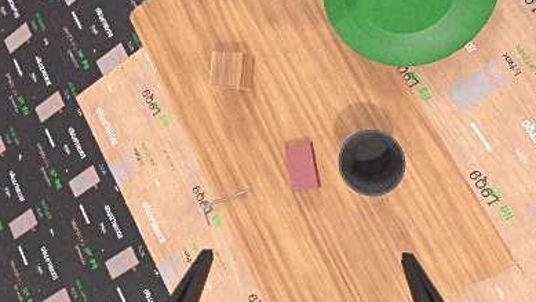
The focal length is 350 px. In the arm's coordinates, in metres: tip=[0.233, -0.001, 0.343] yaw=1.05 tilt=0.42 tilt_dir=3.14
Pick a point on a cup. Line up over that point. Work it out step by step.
Cup: pixel (371, 163)
Where the gripper would land: (364, 159)
Gap right in the image ≈ 0.008 m
Gap up in the image ≈ -0.004 m
Image right, in the arm's axes = (cos(yaw), sin(yaw)) = (cos(1.05), sin(1.05)) = (0.498, 0.867)
Image up, in the arm's axes = (-sin(yaw), cos(yaw)) = (-0.867, 0.498)
Move = gap right · image right + gap up · image up = 0.008 · (0.498, 0.867) + (-0.004) · (-0.867, 0.498) = (0.007, 0.005) m
Goal = tip + move = (0.233, -0.001) + (0.007, 0.005) = (0.240, 0.004) m
Distance to move = √(0.007² + 0.005²) = 0.009 m
Lined up to begin with (within 0.02 m)? 0.009 < 0.02, so yes
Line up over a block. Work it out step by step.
Block: pixel (302, 167)
Where the gripper would land: (364, 159)
Gap right in the image ≈ -0.081 m
Gap up in the image ≈ -0.012 m
Image right, in the arm's axes = (cos(yaw), sin(yaw)) = (cos(1.05), sin(1.05)) = (0.498, 0.867)
Image up, in the arm's axes = (-sin(yaw), cos(yaw)) = (-0.867, 0.498)
Move = gap right · image right + gap up · image up = -0.081 · (0.498, 0.867) + (-0.012) · (-0.867, 0.498) = (-0.030, -0.076) m
Goal = tip + move = (0.233, -0.001) + (-0.030, -0.076) = (0.203, -0.077) m
Distance to move = √((-0.030)² + (-0.076)²) = 0.082 m
Lined up to begin with (within 0.02 m)? 0.082 ≥ 0.02, so no
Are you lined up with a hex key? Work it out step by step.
Hex key: pixel (221, 202)
Where the gripper would land: (364, 159)
Gap right in the image ≈ -0.204 m
Gap up in the image ≈ -0.069 m
Image right, in the arm's axes = (cos(yaw), sin(yaw)) = (cos(1.05), sin(1.05)) = (0.498, 0.867)
Image up, in the arm's axes = (-sin(yaw), cos(yaw)) = (-0.867, 0.498)
Move = gap right · image right + gap up · image up = -0.204 · (0.498, 0.867) + (-0.069) · (-0.867, 0.498) = (-0.042, -0.211) m
Goal = tip + move = (0.233, -0.001) + (-0.042, -0.211) = (0.191, -0.212) m
Distance to move = √((-0.042)² + (-0.211)²) = 0.215 m
Lined up (within 0.02 m)? 0.215 ≥ 0.02, so no
